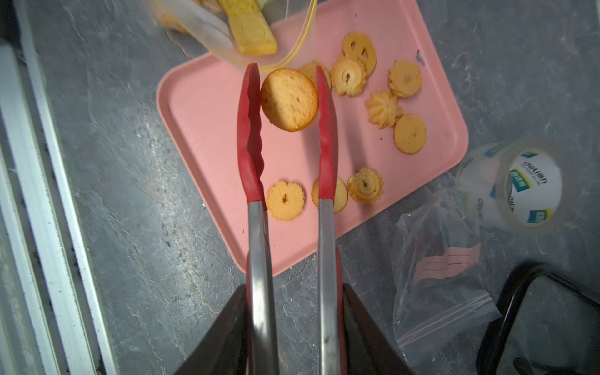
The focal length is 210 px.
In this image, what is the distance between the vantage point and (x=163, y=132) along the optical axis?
0.216m

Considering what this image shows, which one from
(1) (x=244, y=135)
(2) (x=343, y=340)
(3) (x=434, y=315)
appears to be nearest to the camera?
(2) (x=343, y=340)

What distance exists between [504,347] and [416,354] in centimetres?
13.0

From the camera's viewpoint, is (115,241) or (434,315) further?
(434,315)

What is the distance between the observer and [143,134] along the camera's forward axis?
0.213m

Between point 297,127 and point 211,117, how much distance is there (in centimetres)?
11.7

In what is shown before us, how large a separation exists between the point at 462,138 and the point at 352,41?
174mm

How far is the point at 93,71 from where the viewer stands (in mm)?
206

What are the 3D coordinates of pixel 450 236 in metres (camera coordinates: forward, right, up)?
(0.232, 0.172, -0.057)

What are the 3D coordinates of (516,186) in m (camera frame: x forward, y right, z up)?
(0.277, 0.293, -0.006)

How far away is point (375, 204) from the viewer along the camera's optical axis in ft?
0.809

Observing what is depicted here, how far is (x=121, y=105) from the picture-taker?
21.0 cm

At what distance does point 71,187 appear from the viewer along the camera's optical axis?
204 mm

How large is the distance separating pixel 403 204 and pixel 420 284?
89 millimetres

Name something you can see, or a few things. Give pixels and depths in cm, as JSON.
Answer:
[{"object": "pink tray", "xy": [201, 123], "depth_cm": 21.9}, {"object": "tape roll", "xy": [519, 188], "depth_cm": 27.3}]

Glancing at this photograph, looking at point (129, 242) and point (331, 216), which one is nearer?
point (331, 216)

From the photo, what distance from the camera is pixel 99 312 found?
20.8 cm

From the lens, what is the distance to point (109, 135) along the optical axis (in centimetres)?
20.8
